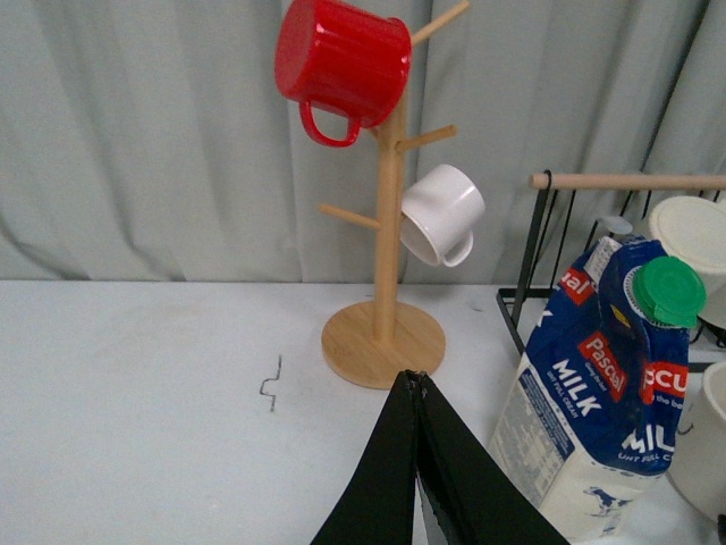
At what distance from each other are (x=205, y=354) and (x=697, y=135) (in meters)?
0.520

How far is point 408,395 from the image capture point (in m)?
0.087

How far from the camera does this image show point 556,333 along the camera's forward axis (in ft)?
0.909

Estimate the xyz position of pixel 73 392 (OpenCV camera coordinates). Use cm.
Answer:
(-26.3, 10.2, 40.7)

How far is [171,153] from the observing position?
42.9cm

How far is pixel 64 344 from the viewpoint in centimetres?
45.9

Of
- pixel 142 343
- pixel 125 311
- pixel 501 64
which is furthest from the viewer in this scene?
pixel 125 311

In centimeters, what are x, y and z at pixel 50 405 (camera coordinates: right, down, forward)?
(-27.4, 11.1, 39.3)

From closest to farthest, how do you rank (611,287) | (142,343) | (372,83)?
(611,287) < (372,83) < (142,343)

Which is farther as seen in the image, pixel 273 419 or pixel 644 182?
pixel 644 182

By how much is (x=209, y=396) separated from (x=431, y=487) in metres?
0.367

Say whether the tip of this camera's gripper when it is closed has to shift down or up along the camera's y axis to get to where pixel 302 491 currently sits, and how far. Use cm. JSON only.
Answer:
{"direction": "down", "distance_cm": 13.4}

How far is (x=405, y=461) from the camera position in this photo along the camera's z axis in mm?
71

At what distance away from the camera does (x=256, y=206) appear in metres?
0.474

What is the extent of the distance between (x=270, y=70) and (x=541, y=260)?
0.343 metres

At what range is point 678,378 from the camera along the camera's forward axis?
0.205 meters

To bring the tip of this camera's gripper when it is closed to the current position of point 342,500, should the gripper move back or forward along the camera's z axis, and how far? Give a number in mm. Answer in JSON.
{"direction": "back", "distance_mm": 38}

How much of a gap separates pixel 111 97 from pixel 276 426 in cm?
33.0

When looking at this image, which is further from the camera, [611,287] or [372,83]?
[372,83]

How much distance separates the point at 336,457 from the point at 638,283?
0.824 ft

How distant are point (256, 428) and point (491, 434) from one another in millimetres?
196

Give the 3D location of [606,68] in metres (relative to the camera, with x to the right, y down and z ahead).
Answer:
(0.221, -0.191, 0.407)

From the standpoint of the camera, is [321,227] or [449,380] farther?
[321,227]

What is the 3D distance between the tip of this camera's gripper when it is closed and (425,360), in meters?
0.337

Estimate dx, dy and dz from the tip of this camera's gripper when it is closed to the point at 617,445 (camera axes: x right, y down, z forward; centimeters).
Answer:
(11.5, 5.9, 11.6)

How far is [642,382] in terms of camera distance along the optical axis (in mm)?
208

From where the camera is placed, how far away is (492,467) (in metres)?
0.071
